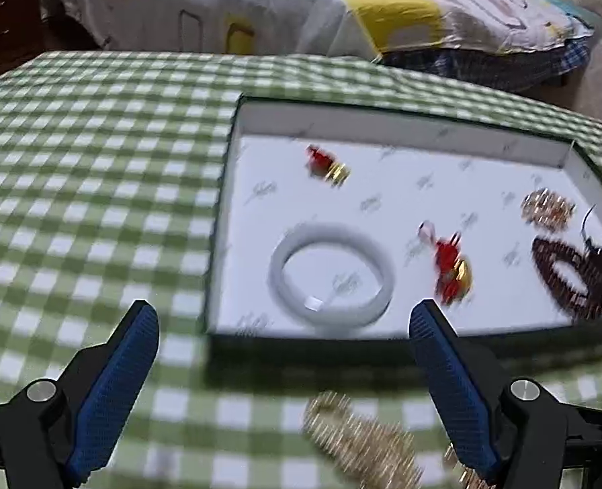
direct distance the spot at (176, 311)–the dark green tray at pixel (590, 189)	14.2 in
direct distance the spot at (204, 400)–the pearl brooch at pixel (547, 209)	11.3 in
direct distance the spot at (64, 291)–the spot at (285, 202)	5.8 in
direct distance the spot at (361, 47)–the spot at (414, 173)	11.0 in
camera depth of the dark green tray at pixel (590, 189)	12.4 in
farther one between the spot at (176, 311) and the pearl brooch at pixel (547, 209)	the pearl brooch at pixel (547, 209)
the spot at (285, 202) camera distance	10.6 in
distance camera to the spot at (64, 291)	7.8 in
